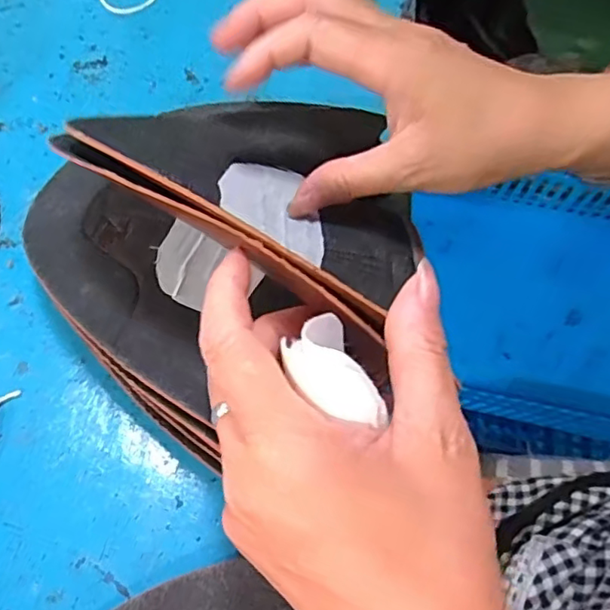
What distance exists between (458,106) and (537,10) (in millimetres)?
1770

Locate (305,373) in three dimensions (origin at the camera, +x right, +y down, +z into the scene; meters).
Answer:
(-0.001, 0.021, 0.169)

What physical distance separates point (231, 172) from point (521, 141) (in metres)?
0.131

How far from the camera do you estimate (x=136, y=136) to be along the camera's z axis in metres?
0.271

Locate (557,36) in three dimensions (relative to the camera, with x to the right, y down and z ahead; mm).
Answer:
(655, -703, 1863)

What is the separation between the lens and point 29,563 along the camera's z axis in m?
0.235

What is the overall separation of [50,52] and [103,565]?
32.3 cm

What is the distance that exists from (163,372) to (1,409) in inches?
4.04

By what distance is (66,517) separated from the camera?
0.249 m

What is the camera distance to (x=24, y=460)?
0.257 m

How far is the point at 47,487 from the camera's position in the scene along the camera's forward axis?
25.3 cm

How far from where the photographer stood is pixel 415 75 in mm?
272

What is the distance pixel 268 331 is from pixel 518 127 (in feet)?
0.507

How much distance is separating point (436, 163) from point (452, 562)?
18.0 cm

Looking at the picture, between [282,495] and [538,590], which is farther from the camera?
[538,590]

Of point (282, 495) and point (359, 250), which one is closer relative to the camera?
point (282, 495)

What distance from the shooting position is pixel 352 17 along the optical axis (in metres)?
0.280

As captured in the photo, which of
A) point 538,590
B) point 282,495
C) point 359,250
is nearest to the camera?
point 282,495

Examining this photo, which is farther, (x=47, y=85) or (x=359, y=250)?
(x=47, y=85)

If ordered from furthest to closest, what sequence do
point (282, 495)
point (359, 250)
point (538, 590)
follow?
point (538, 590) → point (359, 250) → point (282, 495)

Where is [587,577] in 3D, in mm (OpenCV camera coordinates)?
(156, 157, 338)

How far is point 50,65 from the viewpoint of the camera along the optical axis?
373 millimetres

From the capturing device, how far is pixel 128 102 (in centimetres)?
37.1
